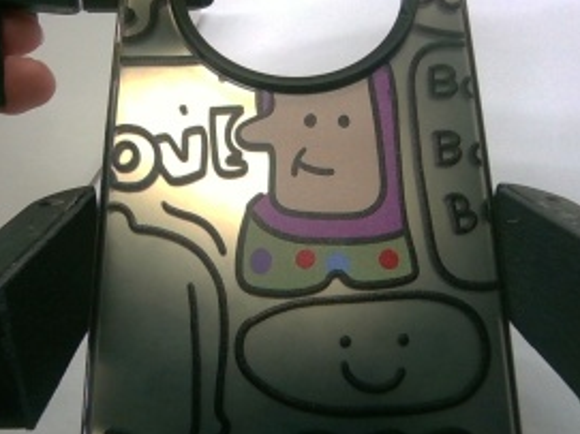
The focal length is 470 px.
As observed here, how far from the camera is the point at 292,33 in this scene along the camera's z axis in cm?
27.7

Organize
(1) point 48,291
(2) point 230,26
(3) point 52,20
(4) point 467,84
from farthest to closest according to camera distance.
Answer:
(2) point 230,26 → (3) point 52,20 → (4) point 467,84 → (1) point 48,291

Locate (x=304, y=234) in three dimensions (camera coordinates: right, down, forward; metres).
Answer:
(0.002, 0.003, 0.081)

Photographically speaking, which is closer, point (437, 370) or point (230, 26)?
point (437, 370)

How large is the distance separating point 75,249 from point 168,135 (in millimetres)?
26

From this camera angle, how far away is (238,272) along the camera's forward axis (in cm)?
7.8

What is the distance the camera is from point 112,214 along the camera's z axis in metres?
0.08

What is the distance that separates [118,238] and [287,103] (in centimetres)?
3.9

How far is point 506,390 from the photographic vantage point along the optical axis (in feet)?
0.26

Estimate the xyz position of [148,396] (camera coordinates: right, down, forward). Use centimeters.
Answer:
(-2.4, 3.0, 7.7)

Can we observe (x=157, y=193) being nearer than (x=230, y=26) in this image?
Yes

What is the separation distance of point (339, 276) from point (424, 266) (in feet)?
0.05

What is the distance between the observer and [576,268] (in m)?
0.07

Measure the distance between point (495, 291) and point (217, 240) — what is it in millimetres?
48

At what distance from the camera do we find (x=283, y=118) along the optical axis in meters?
0.09

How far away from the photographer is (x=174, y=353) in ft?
0.25

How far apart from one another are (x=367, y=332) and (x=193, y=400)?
0.103ft

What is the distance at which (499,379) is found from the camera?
0.08 metres

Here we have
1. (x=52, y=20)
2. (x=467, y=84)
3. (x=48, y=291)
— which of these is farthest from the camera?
(x=52, y=20)

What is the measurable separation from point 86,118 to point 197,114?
217 mm

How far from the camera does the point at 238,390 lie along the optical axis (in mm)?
75

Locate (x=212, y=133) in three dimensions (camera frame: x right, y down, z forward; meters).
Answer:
(-0.014, -0.015, 0.086)

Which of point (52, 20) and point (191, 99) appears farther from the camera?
point (52, 20)
